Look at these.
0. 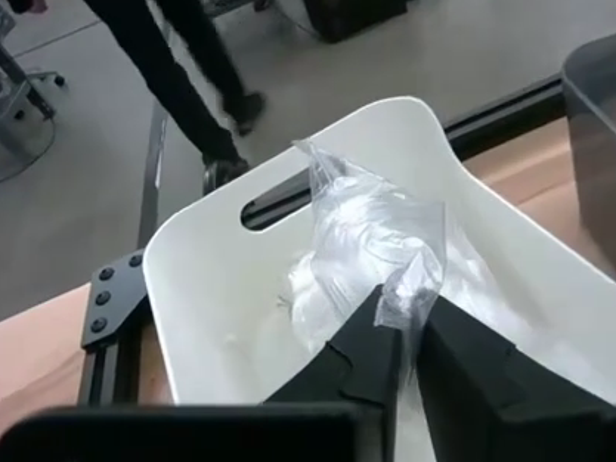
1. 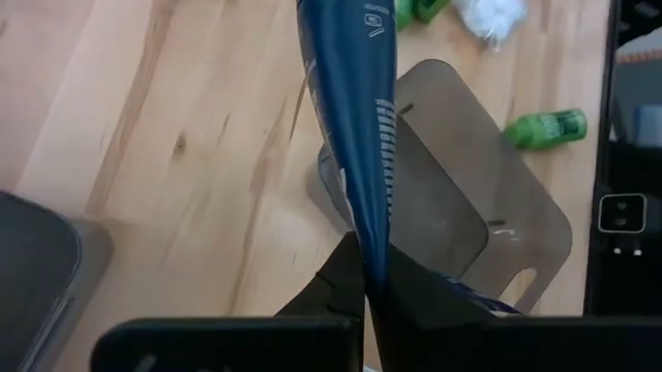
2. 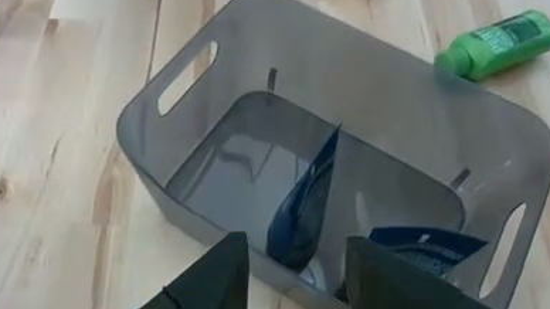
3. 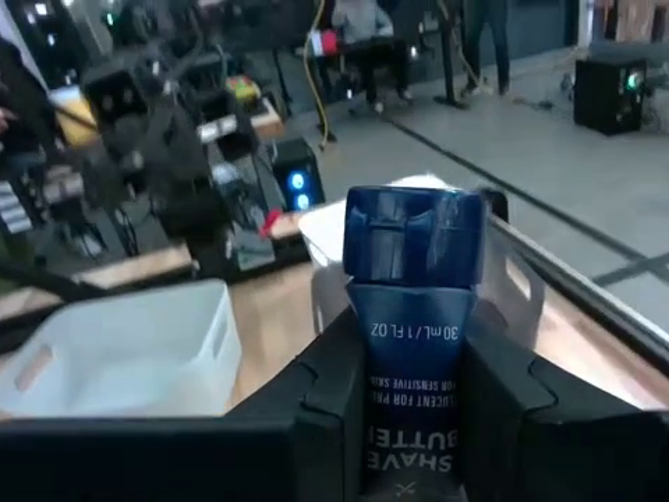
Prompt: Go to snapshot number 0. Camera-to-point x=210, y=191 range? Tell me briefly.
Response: Maybe 0.30 m.

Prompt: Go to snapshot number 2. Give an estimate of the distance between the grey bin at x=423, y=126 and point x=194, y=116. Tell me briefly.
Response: I'd say 0.15 m.

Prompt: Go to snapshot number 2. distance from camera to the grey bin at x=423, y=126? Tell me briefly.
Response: Looks like 0.29 m.

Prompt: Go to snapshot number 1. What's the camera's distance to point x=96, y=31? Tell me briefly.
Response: It's about 0.26 m away.

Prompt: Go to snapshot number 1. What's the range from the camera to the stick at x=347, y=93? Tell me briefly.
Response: Looks like 0.08 m.

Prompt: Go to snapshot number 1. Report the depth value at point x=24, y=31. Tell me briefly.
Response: Its depth is about 0.24 m.

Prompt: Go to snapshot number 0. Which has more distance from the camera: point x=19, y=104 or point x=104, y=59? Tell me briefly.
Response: Point x=104, y=59 sits farther back.

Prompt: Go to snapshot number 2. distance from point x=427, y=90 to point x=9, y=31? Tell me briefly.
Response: It comes to 0.31 m.

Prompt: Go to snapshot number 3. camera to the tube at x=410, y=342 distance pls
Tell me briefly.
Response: Around 0.08 m.

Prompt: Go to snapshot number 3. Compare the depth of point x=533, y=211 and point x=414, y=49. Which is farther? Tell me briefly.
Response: Point x=414, y=49 is further away.

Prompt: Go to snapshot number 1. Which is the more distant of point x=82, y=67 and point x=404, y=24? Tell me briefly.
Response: Point x=404, y=24 is further away.

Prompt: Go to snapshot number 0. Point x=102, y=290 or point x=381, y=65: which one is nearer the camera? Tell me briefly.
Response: Point x=102, y=290 sits closer.

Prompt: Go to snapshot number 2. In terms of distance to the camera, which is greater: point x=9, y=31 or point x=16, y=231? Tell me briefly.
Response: Point x=9, y=31, by depth.

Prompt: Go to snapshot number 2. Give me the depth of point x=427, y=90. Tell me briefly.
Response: Roughly 0.27 m from the viewpoint.

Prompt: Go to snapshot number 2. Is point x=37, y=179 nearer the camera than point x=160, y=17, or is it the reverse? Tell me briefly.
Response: The nearer one is point x=37, y=179.

